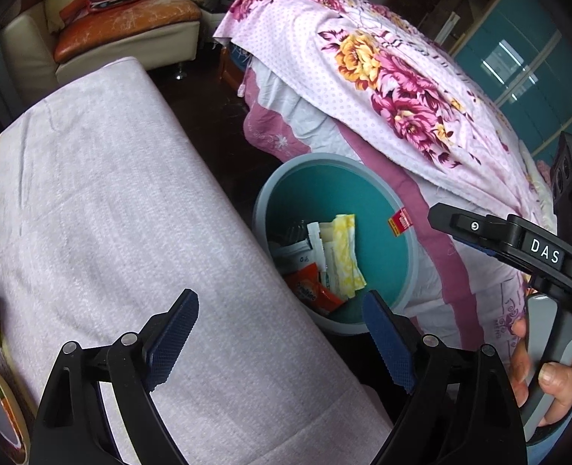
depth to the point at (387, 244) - 346 mm
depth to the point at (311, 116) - 445 mm
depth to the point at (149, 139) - 173 mm
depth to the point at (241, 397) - 122 mm
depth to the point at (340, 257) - 356 mm
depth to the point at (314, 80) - 358 mm
